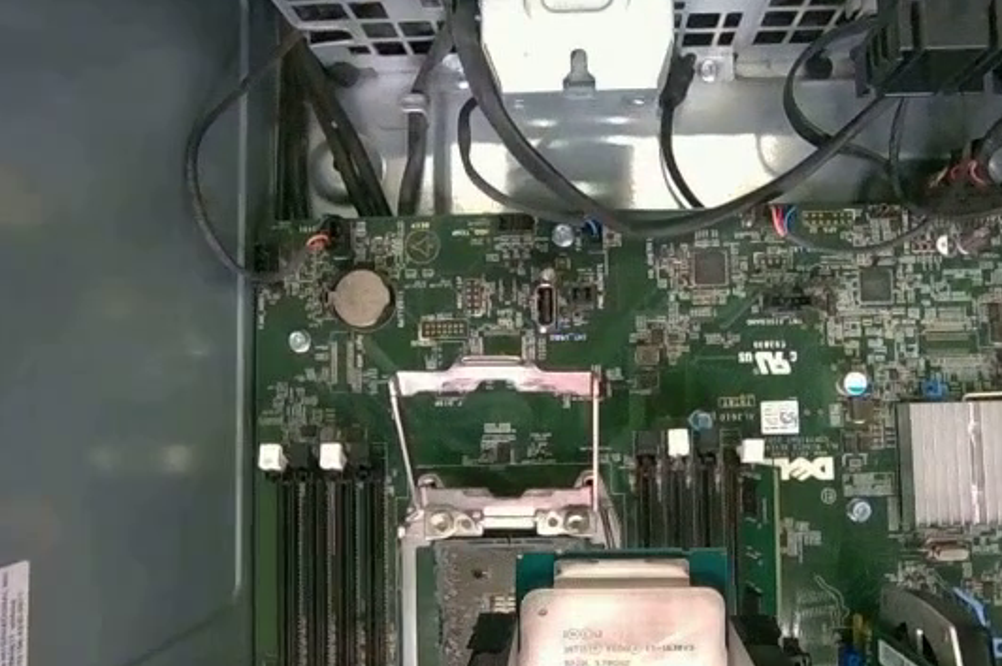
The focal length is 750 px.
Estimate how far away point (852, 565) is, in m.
0.256
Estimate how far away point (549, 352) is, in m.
0.264
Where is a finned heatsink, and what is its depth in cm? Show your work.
Location: (974, 463)
Endpoints: (969, 402), (974, 526)
Apparent size = √((974 - 969)² + (526 - 402)²) = 124 px
Physical size ≈ 4.1 cm
Depth = focal length × physical size / apparent size = 750 × 4.1 / 124 = 24.8 cm
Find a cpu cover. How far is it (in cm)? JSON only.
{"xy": [530, 380], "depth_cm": 25.8}
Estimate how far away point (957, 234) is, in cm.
26.3
